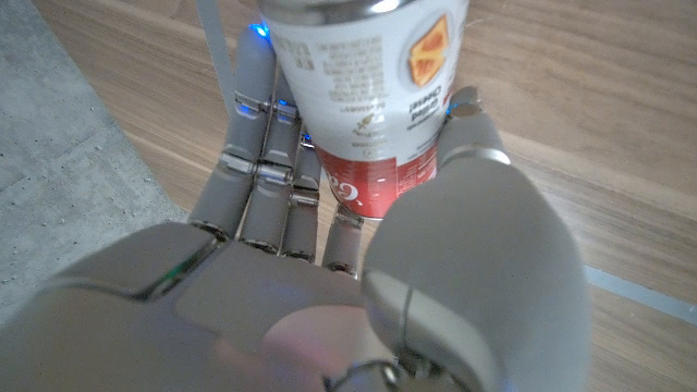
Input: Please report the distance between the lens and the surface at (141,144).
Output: Roughly 35.6 cm.
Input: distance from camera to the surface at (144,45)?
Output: Roughly 21.9 cm.
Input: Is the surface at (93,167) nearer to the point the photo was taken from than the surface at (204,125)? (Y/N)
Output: N
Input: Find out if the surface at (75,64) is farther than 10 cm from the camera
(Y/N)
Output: Y
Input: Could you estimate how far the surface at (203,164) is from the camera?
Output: Depth: 32.4 cm.
